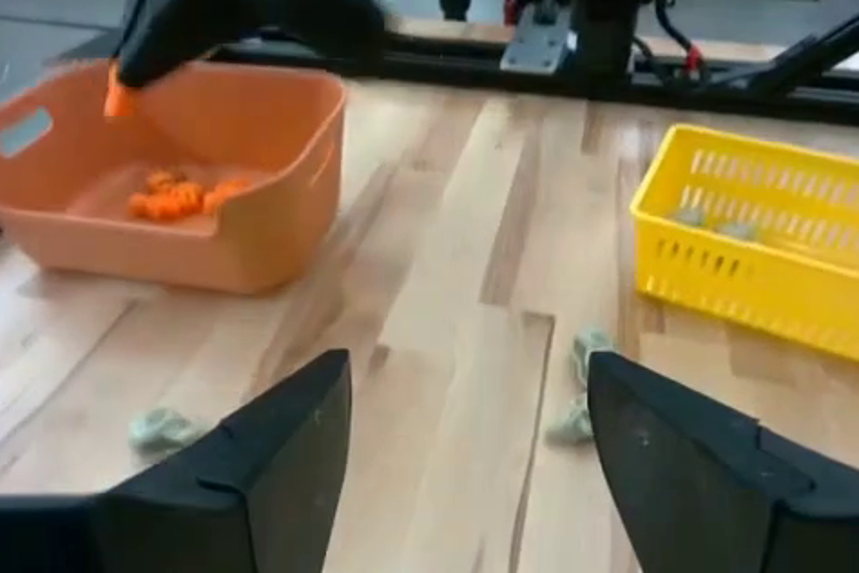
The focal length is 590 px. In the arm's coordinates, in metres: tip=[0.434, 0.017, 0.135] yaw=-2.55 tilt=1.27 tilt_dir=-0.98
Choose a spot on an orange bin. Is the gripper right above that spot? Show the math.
Orange bin: pixel (53, 162)
Going straight down, the gripper lands: below the image
Offset right in the image ≈ -0.249 m
Offset up in the image ≈ 0.272 m
Image right, in the arm's axes = (cos(yaw), sin(yaw)) = (cos(-2.55), sin(-2.55)) = (-0.830, -0.558)
Image up, in the arm's axes = (-sin(yaw), cos(yaw)) = (0.558, -0.830)
Move = offset right × image right + offset up × image up = -0.249 × (-0.830, -0.558) + 0.272 × (0.558, -0.830) = (0.358, -0.087) m
New position = tip + move = (0.434, 0.017) + (0.358, -0.087) = (0.792, -0.070) m
Length of the move = √(0.358² + (-0.087)²) = 0.368 m
Lined up (within 0.02 m)? 0.368 ≥ 0.02, so no
